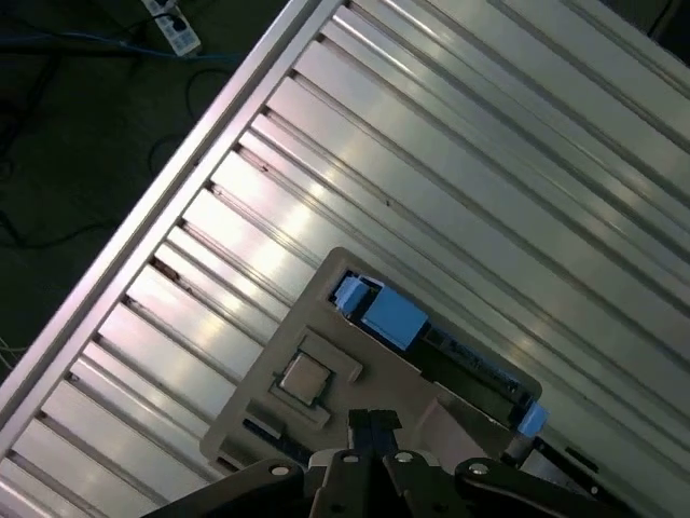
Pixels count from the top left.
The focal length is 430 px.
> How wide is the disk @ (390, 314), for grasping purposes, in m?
It measures about 0.026 m.
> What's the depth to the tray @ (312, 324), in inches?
Approximately 13.9 in.
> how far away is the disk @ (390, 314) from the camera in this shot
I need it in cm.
Roughly 20.6 cm from the viewpoint.
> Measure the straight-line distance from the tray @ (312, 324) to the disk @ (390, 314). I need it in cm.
About 15.8 cm apart.
